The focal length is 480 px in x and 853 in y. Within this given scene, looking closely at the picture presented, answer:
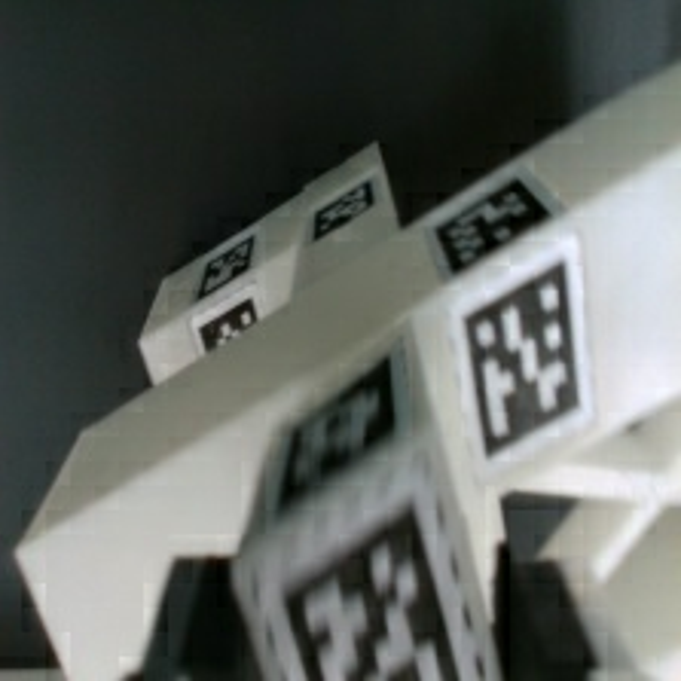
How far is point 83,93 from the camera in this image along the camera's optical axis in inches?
7.11

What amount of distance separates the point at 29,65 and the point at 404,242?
0.152m

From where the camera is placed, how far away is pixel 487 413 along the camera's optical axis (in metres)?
0.097

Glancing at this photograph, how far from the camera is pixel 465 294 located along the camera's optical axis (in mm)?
92

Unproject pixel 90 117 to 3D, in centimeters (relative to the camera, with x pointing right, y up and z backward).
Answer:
(-9.4, 4.7, -18.2)

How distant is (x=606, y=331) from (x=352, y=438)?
0.055 meters

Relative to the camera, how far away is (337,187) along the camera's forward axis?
0.169m

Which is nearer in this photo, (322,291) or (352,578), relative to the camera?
(352,578)

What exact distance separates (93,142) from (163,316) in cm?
5.1

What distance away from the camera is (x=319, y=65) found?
18.0 centimetres

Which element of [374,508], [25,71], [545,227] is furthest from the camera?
[25,71]

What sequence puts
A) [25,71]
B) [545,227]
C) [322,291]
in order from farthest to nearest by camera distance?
[25,71]
[322,291]
[545,227]

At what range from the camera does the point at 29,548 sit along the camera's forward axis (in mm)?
101

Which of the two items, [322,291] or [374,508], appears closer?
[374,508]

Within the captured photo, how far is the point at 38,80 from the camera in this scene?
0.179 meters

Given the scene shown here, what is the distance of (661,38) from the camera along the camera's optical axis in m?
0.180

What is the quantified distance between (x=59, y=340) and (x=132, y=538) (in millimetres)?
126

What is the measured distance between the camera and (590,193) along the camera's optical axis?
8.9 cm

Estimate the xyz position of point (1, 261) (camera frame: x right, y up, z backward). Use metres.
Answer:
(-0.135, 0.018, -0.194)

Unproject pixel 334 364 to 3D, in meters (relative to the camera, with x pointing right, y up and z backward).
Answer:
(-0.001, -0.003, -0.093)

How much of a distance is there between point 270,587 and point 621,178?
0.074 m

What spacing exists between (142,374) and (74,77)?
69 millimetres

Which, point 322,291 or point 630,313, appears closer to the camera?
point 630,313
